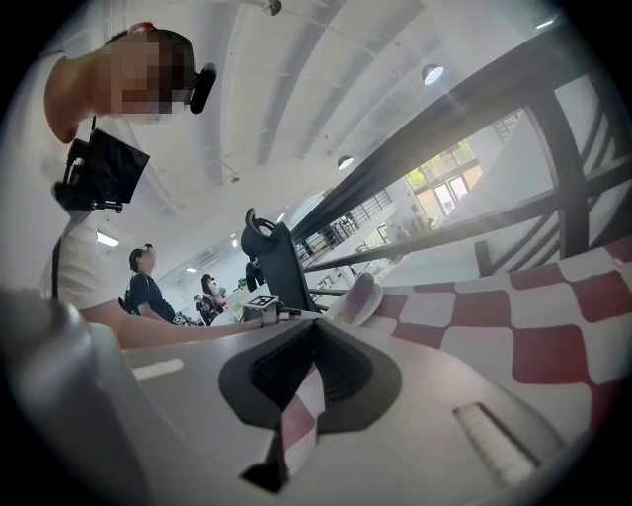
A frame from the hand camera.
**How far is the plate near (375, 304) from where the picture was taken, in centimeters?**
32.7

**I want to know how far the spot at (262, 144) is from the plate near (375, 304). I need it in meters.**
4.616

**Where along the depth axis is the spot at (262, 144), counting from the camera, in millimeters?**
3442

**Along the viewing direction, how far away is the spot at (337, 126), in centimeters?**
394.4

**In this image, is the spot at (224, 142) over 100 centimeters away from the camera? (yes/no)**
yes

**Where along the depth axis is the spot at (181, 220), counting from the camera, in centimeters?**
323.7

